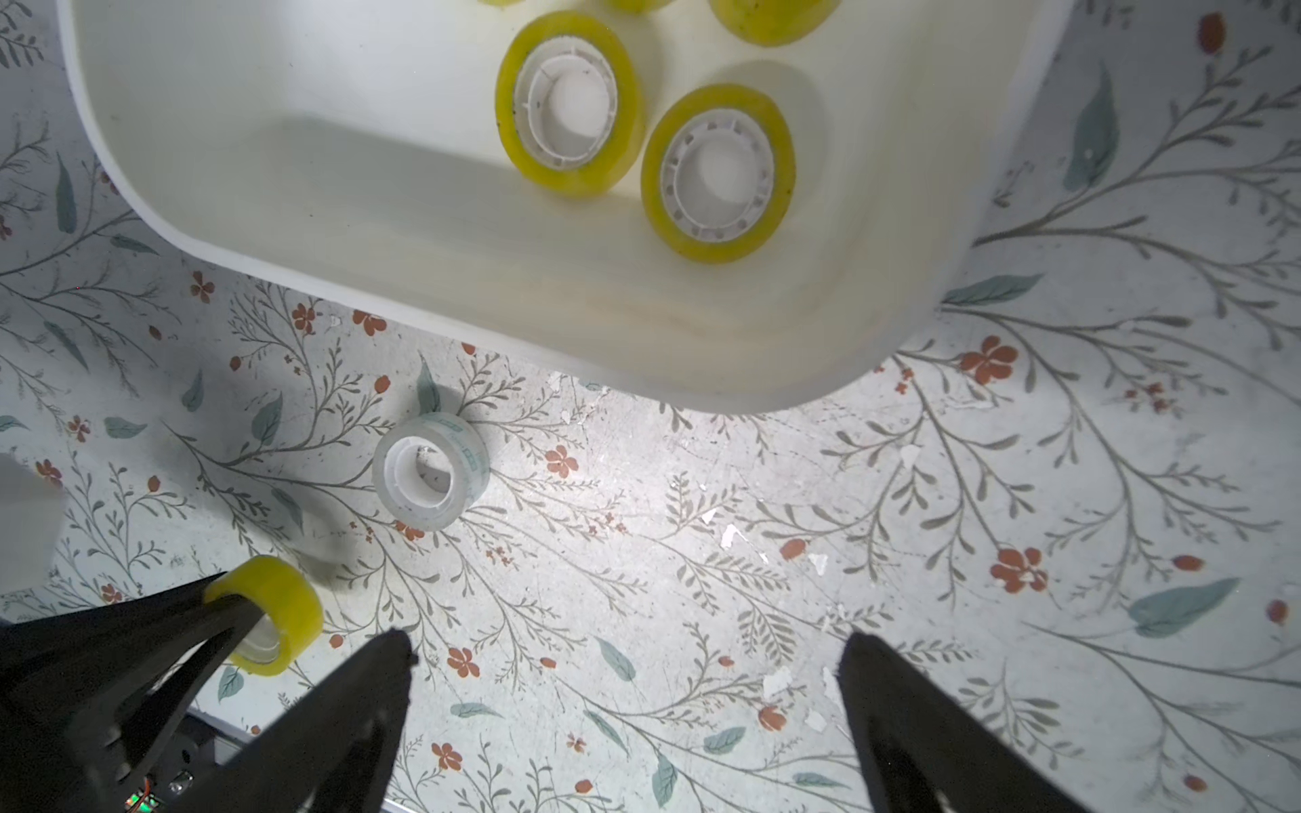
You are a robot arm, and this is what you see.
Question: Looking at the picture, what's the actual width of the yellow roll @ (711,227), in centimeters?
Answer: 4.7 centimeters

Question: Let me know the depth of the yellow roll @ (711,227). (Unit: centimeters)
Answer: 15.2 centimeters

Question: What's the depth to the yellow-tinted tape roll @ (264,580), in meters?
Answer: 0.207 meters

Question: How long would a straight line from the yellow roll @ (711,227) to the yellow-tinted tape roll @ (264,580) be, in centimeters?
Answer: 23.9 centimeters

